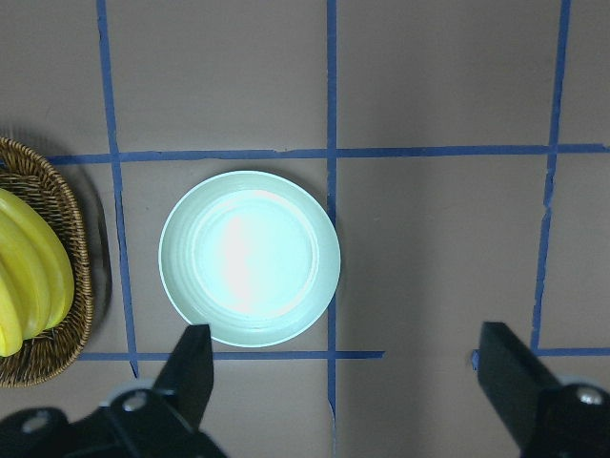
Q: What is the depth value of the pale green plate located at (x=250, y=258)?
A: I'd say 0.497 m.
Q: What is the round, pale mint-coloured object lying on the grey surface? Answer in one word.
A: Plate
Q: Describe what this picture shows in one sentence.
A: A pale green plate lies on a grey surface marked with a grid of blue lines, with a wicker basket of bananas at the left edge and black gripper fingers at the bottom.
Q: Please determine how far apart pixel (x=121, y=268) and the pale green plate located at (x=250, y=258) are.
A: It's about 0.149 m.
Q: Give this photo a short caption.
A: Plate and banana basket on a blue-lined grid
